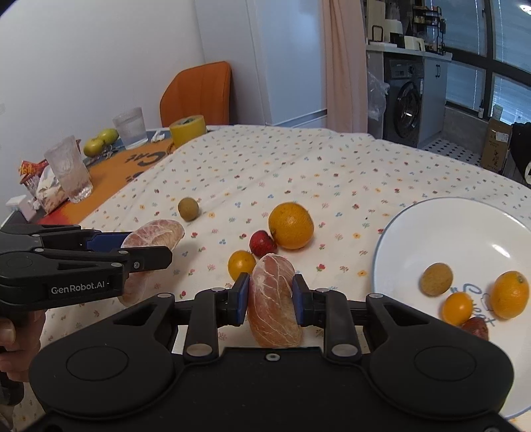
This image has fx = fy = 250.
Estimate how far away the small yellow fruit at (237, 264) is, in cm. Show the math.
Physical size ≈ 2.5 cm
Edge pixels: (228, 269), (254, 257)
Apparent size = √((254 − 228)² + (269 − 257)²) = 29 px
Distance from the camera = focal length × physical size ÷ apparent size = 250 × 2.5 ÷ 29 = 21.6 cm
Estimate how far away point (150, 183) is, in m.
0.34
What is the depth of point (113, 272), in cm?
11.9
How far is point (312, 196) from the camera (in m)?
0.29
